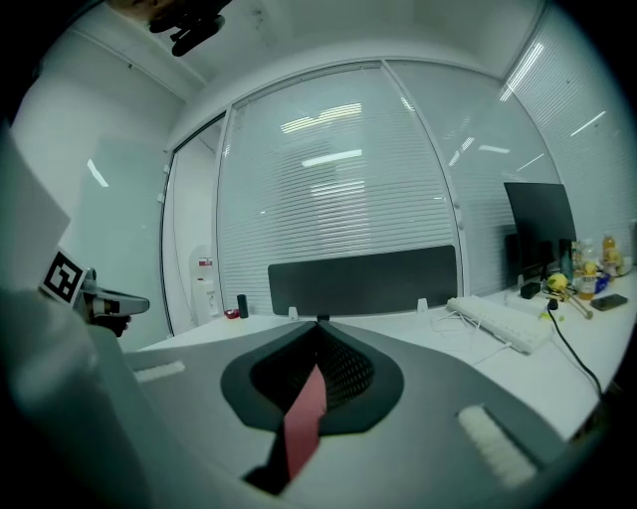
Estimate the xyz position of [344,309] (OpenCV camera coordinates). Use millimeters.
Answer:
(108, 249, 573)

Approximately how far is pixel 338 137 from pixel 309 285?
2.355 ft

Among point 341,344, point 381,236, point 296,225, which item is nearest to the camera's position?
point 341,344

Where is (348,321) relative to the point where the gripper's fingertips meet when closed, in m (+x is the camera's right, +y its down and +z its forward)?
(0.126, 0.232, 0.432)

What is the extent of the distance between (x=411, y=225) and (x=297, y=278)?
52.4cm

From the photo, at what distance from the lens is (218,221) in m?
0.81

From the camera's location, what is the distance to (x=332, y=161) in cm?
64.7

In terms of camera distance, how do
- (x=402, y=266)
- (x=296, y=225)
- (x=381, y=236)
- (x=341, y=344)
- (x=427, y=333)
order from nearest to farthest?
(x=341, y=344) → (x=427, y=333) → (x=402, y=266) → (x=381, y=236) → (x=296, y=225)

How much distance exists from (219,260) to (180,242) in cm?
132.3

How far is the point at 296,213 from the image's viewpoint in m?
0.68

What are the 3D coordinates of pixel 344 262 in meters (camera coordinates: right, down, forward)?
(0.105, 0.060, 0.579)

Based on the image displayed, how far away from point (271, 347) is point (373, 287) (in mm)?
546

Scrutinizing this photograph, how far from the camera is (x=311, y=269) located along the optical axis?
612mm

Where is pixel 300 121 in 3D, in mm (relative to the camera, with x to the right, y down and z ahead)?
(-101, -717, 707)

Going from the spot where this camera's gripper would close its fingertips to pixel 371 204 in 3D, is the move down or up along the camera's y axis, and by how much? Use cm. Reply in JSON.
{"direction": "up", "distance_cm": 23.4}

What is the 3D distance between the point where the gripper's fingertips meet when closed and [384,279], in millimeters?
509

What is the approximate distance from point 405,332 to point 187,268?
2249mm

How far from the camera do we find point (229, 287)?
0.77 m

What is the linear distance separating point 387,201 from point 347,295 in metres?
0.42

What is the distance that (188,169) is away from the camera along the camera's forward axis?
5.148ft

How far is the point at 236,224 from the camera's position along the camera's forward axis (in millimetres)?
773

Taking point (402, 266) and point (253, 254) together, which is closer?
point (402, 266)

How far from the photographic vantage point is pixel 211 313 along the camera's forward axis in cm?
154.2

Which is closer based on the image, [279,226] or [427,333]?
[427,333]

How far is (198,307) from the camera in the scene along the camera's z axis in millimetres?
1542

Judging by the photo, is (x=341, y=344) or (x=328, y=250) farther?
(x=328, y=250)

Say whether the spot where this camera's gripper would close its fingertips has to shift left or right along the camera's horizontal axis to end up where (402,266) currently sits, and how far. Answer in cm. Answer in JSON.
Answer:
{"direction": "right", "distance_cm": 32.6}
